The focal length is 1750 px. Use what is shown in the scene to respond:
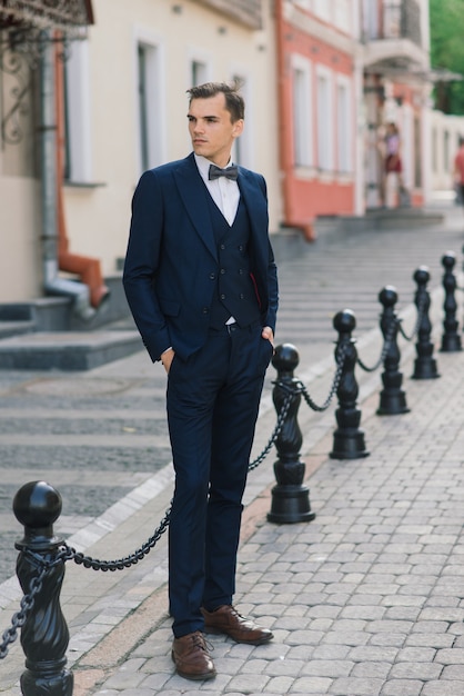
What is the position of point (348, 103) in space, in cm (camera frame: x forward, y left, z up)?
(3970, -263, 553)

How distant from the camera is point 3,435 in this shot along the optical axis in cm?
1167

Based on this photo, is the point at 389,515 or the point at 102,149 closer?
the point at 389,515

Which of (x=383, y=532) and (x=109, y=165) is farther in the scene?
(x=109, y=165)

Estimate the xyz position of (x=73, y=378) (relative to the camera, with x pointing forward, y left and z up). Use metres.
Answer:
(15.14, 1.37, -0.26)

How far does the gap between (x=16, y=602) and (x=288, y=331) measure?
40.4 feet

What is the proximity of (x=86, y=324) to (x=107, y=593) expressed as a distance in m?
11.7

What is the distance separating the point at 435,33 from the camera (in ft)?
247

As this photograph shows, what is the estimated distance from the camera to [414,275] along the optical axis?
1573 cm

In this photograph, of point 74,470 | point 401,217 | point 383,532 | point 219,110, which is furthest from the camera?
point 401,217

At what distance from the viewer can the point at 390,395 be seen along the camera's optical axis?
1298 cm

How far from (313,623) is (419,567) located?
1025 mm

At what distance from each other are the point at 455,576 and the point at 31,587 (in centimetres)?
282

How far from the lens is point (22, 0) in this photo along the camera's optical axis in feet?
53.0

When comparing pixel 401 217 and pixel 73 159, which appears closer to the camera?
pixel 73 159

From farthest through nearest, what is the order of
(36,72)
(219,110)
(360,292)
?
(360,292) → (36,72) → (219,110)

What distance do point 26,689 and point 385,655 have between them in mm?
1520

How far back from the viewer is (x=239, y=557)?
312 inches

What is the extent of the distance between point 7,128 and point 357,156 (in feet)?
74.6

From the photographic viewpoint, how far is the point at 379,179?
44.8 meters

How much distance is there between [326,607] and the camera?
6885 millimetres

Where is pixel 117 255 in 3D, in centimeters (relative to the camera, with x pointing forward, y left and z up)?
(2208, 145, 117)

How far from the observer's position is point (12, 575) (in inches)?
297
